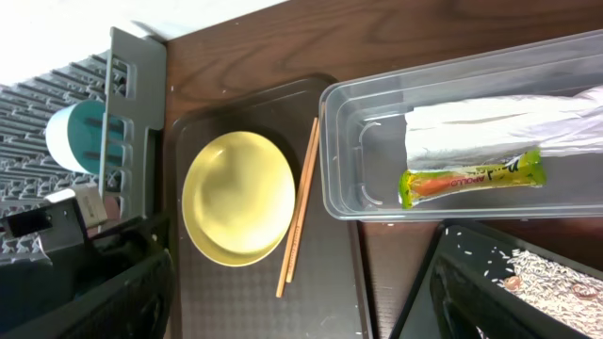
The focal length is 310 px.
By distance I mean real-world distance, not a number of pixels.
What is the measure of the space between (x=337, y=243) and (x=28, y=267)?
0.948 ft

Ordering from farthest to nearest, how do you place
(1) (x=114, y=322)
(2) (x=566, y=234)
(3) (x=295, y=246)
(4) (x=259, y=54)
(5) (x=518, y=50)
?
(4) (x=259, y=54), (3) (x=295, y=246), (2) (x=566, y=234), (5) (x=518, y=50), (1) (x=114, y=322)

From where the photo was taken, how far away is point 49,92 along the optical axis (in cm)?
55.6

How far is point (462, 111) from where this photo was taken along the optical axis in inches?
12.59

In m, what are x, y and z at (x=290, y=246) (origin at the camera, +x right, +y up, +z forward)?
(-0.010, -0.102, 0.399)

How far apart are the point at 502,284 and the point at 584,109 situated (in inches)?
7.24

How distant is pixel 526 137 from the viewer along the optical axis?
0.972ft

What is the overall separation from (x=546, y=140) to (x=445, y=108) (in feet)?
0.316

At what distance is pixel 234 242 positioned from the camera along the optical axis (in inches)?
17.08

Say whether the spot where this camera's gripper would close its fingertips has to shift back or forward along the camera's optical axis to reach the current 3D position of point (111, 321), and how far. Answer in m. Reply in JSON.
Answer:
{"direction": "back", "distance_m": 0.028}

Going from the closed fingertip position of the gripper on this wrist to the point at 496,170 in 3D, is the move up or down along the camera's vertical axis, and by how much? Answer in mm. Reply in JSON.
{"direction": "up", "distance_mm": 32}

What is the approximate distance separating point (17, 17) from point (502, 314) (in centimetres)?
69.8

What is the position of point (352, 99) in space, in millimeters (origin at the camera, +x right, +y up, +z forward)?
(59, 75, 333)

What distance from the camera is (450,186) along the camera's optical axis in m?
0.314

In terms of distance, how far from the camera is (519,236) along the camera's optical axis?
0.307 metres

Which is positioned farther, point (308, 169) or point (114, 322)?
point (308, 169)

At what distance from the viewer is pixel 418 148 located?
0.337m

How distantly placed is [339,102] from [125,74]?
1.191ft

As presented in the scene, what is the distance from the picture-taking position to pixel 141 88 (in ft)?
1.627

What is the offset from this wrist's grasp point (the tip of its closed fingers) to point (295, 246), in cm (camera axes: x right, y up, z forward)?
(-0.4, -6.7, 30.2)

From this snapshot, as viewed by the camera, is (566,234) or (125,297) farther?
(566,234)

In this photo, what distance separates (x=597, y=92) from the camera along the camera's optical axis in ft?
0.924

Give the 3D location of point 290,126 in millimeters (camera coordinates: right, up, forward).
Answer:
(-11, 58, 426)

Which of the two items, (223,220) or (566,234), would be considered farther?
(223,220)

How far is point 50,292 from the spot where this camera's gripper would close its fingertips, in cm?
21.8

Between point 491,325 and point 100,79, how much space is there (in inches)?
24.67

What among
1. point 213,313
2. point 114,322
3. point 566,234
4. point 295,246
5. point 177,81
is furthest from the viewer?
point 177,81
